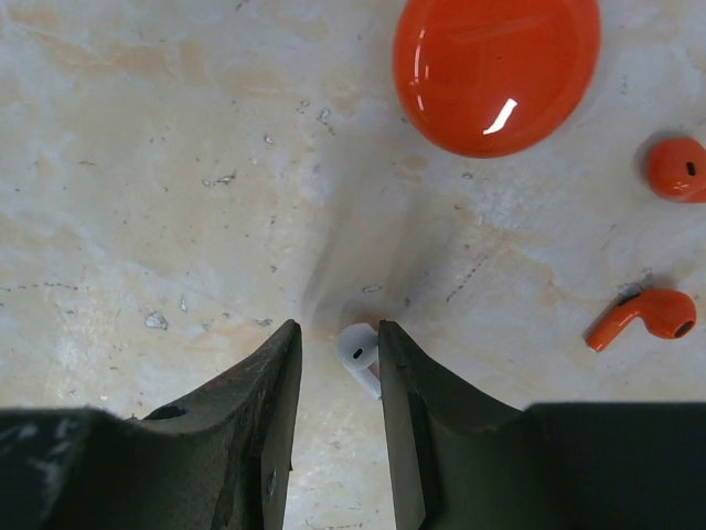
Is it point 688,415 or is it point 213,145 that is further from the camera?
point 213,145

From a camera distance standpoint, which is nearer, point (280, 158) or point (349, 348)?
point (280, 158)

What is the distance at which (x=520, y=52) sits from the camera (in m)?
0.099

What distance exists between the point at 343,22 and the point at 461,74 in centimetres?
3.8

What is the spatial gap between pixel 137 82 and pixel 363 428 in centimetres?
14.9

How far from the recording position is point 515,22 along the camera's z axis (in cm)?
9.7

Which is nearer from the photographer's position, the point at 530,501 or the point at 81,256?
the point at 530,501

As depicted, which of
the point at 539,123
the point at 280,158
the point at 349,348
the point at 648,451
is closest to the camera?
the point at 648,451

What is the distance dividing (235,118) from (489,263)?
3.64 inches

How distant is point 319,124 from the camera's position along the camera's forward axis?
0.129 metres

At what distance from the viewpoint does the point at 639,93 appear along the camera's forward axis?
117mm

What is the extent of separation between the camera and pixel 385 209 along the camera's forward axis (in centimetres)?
13.8

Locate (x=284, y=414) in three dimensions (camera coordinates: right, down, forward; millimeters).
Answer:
(-16, 35, 103)

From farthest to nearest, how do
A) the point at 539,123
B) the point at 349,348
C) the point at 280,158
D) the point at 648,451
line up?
the point at 349,348, the point at 280,158, the point at 539,123, the point at 648,451

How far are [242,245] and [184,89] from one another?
52mm

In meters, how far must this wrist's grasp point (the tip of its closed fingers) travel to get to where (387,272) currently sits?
0.025

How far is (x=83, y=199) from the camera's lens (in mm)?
148

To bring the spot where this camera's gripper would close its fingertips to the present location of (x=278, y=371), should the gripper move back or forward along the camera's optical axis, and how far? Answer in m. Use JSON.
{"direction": "back", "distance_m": 0.050}

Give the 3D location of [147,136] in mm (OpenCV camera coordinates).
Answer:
(-65, -42, 137)

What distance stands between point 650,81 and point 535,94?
40 millimetres

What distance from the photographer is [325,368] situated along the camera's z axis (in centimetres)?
16.7

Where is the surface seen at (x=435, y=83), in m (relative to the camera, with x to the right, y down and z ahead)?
(0.020, -0.045, 0.105)

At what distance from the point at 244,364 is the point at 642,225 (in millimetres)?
124

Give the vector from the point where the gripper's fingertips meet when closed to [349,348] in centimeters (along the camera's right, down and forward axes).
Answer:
(0.2, 0.9, 0.8)

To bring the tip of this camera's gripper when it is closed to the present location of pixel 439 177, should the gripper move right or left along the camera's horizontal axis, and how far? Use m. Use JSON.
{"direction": "right", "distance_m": 0.030}

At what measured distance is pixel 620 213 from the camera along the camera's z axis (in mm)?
131

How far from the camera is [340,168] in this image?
5.29 inches
